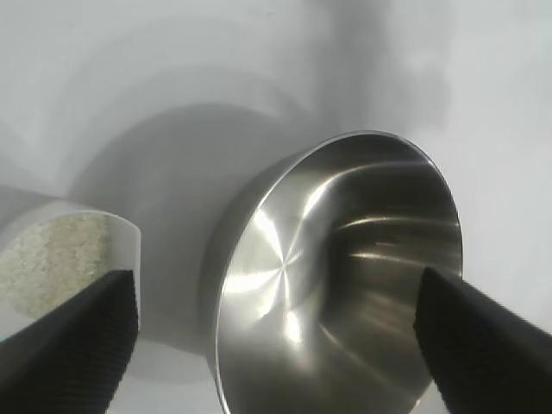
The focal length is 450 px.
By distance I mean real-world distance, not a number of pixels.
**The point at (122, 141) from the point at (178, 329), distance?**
Around 14.3cm.

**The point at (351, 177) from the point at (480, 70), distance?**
Around 27.4cm.

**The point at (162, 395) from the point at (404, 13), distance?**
Around 39.9cm.

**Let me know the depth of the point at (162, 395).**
Looks like 33.2cm.

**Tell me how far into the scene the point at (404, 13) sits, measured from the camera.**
That's 43.5cm.

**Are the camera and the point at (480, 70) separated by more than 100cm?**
No.

